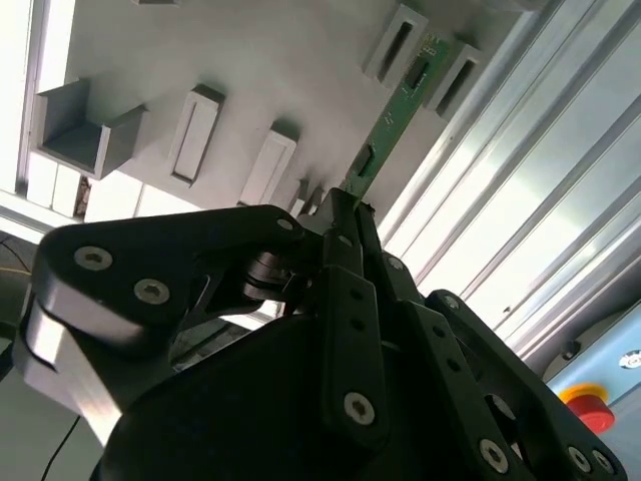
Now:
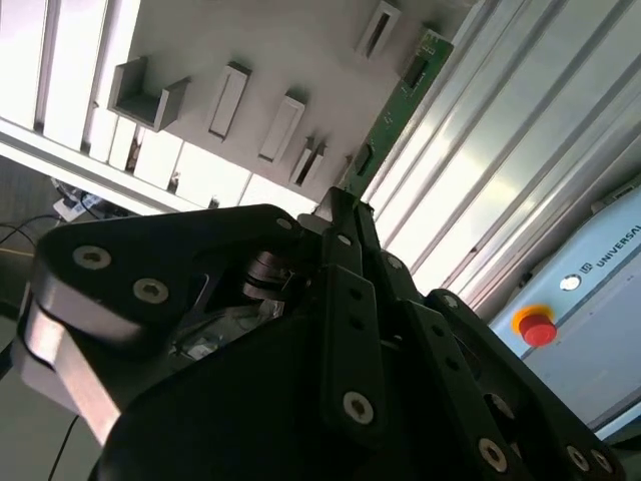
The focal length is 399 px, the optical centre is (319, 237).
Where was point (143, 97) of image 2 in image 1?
[86, 130]
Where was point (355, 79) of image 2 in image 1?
[362, 108]
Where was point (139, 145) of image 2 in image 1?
[90, 186]
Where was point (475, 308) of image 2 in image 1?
hidden
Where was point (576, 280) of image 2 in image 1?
[639, 357]
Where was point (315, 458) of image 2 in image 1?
on the gripper
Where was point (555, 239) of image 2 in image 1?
[609, 300]
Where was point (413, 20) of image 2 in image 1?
[443, 32]
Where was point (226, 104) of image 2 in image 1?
[194, 140]
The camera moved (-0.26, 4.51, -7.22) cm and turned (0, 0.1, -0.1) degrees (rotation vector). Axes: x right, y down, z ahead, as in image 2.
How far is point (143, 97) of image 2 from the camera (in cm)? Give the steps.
Match in image 1: (86, 130)
Lens distortion: small
Without the rotation = (86, 130) rotated by (0, -0.1, 0.1) degrees = (85, 129)
Parallax in x = 85 - 143 = -58 px
Pixels from centre = 85 - 319 = -234 px
Depth = (focal length * move right - pixels from centre * move ahead) / parallax = (399 * (-0.26) - (-234) * (-7.22)) / (-58) = (-103.74 - 1689.48) / (-58) = -1793.22 / (-58) = 30.9 cm
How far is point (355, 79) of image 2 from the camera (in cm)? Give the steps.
Match in image 1: (362, 108)
Lens distortion: small
Without the rotation = (362, 108) rotated by (0, -0.1, 0.1) degrees = (362, 108)
Parallax in y = 108 - 79 = 29 px
Pixels from centre = 108 - 237 = -129 px
Depth = (focal length * move down - pixels from centre * move ahead) / parallax = (399 * 4.51 - (-129) * (-7.22)) / 29 = (1799.49 - 931.38) / 29 = 868.11 / 29 = 29.9 cm
